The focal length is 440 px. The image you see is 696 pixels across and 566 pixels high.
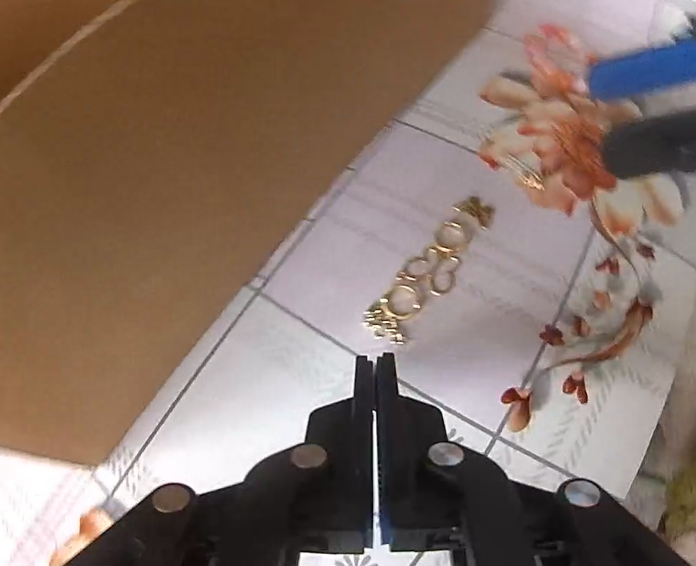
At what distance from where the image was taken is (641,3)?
19.6 centimetres

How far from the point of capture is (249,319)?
157 millimetres

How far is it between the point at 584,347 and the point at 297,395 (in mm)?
101

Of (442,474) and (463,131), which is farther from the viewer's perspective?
(463,131)

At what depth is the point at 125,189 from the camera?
0.09 m

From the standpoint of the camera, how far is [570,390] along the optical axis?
13.0 centimetres

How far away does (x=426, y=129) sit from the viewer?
0.19 metres

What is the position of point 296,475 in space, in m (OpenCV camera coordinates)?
(-0.010, 0.035, 0.074)

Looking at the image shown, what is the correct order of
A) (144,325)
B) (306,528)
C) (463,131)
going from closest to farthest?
(306,528)
(144,325)
(463,131)

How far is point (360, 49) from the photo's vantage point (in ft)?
0.44

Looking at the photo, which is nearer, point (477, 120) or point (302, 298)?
point (302, 298)

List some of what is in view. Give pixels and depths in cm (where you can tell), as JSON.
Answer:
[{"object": "tiled tablecloth", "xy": [294, 355], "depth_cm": 14.9}, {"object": "gold chain", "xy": [432, 273]}, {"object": "cardboard box", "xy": [168, 185], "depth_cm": 10.3}]

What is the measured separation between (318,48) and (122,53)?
66 millimetres

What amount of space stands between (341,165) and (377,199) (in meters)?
0.02

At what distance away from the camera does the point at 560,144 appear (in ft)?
0.57

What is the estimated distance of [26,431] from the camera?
0.10 meters

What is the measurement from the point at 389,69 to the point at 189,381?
0.14 m

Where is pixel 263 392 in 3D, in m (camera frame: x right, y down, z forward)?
(-0.029, 0.038, 0.145)
